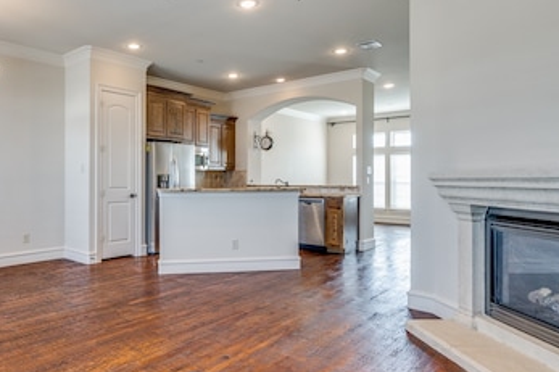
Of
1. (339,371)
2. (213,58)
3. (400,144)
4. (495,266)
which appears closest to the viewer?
(339,371)

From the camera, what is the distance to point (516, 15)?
3092 mm

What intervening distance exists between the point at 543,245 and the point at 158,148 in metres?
4.85

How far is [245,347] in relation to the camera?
9.64 feet

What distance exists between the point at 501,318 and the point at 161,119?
5.05 metres

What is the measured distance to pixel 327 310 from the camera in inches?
153

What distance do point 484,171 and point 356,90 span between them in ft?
13.2

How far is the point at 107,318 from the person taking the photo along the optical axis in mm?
3286

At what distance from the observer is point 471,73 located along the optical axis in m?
3.48

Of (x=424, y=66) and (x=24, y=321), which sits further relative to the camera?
(x=424, y=66)

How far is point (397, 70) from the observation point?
7.07 meters

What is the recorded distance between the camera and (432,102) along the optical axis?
3.84 meters

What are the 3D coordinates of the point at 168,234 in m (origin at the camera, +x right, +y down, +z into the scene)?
(-1.35, 0.58, 4.90)

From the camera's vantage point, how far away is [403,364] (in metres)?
2.88

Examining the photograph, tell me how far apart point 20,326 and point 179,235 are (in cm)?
218

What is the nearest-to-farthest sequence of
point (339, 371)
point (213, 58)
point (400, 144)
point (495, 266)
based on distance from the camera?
point (339, 371) < point (495, 266) < point (213, 58) < point (400, 144)

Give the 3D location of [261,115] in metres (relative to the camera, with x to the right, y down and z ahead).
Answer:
(-0.41, -1.37, 8.23)

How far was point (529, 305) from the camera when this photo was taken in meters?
3.15

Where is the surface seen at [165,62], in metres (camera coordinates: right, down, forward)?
(-1.71, -1.84, 6.01)

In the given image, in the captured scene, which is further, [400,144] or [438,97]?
[400,144]

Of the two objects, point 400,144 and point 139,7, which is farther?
point 400,144

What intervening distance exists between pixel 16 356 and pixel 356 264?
4441 mm

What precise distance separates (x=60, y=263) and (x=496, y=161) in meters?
4.89
